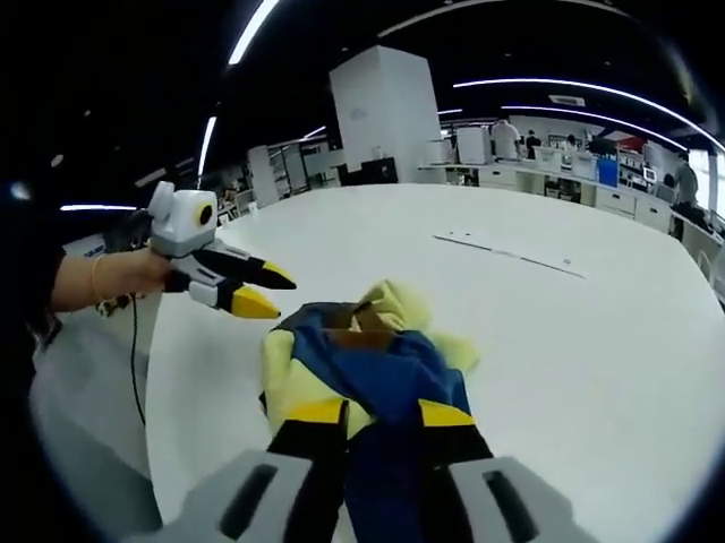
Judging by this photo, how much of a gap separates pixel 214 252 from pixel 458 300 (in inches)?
11.44

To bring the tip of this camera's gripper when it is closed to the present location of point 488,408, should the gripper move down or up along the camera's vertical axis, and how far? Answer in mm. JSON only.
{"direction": "down", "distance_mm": 35}

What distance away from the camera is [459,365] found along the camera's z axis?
18.6 centimetres

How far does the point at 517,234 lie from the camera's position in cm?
41.4

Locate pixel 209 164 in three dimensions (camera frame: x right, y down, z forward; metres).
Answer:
(-4.040, -3.060, 4.133)

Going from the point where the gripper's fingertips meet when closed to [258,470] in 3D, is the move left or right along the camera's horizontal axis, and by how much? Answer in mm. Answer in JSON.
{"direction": "left", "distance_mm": 46}

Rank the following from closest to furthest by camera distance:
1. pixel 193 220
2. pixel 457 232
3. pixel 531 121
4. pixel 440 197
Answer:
pixel 193 220
pixel 457 232
pixel 440 197
pixel 531 121

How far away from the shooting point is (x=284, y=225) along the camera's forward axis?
810mm

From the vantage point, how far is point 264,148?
4.842 metres

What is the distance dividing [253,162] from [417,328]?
6430 mm

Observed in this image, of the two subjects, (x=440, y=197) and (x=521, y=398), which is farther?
(x=440, y=197)

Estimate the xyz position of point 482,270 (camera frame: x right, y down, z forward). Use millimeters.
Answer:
(153, -28, 320)

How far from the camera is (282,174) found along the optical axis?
5403 millimetres

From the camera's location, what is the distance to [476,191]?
0.819 meters

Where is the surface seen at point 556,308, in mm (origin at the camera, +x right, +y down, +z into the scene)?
(213, 21, 222)

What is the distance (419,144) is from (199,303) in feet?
9.826

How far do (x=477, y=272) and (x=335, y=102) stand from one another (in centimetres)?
352.0

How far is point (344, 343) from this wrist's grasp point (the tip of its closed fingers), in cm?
5.4

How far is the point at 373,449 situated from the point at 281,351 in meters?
0.102

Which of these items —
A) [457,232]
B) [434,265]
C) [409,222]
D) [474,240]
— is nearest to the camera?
[434,265]

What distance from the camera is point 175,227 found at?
17.0 centimetres

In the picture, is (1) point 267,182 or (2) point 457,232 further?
(1) point 267,182

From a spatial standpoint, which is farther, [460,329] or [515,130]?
[515,130]

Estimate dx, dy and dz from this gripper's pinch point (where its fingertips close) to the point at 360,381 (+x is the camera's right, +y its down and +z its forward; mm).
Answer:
(-20, -1, 7)

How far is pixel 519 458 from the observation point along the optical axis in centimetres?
10.9

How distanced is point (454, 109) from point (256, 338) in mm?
6780

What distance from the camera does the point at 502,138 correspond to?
9.959 ft
